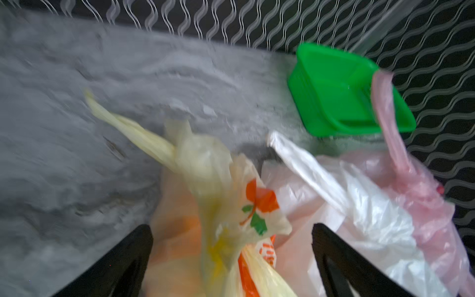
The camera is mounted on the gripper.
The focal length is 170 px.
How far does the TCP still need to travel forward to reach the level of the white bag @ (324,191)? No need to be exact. 9 cm.
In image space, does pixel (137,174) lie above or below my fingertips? Above.
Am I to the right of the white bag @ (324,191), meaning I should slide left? Nope.
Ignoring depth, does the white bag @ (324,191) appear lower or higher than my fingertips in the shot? Higher.
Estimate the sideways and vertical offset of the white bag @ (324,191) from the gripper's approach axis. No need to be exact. 11 cm to the right / 5 cm down.
